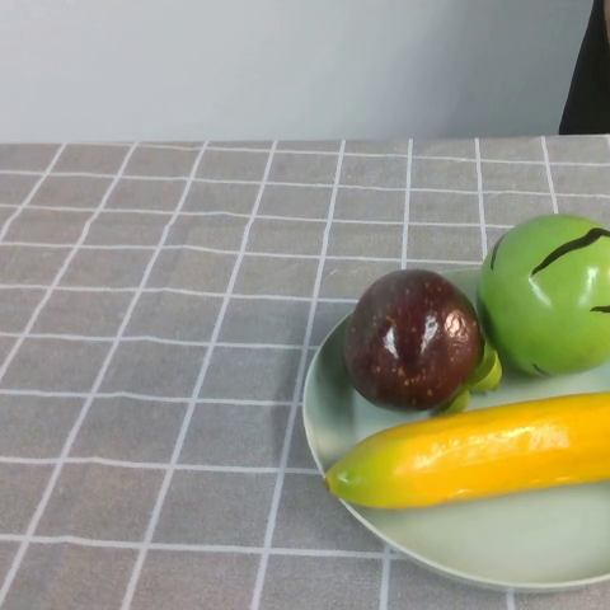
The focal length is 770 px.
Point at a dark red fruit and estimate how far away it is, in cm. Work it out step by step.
Pixel: (413, 342)
Endpoints: (381, 405), (445, 278)
Size in pixels = √((445 − 381)² + (405 − 278)²) = 142 px
True size ≈ 6.6 cm
Depth = focal length × true size ÷ size in pixels = 770 × 6.6 ÷ 142 = 35.8 cm
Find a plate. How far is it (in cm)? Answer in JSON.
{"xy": [557, 539], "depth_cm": 32.4}
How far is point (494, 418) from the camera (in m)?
0.33
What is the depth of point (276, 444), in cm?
36.2
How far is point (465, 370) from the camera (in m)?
0.35
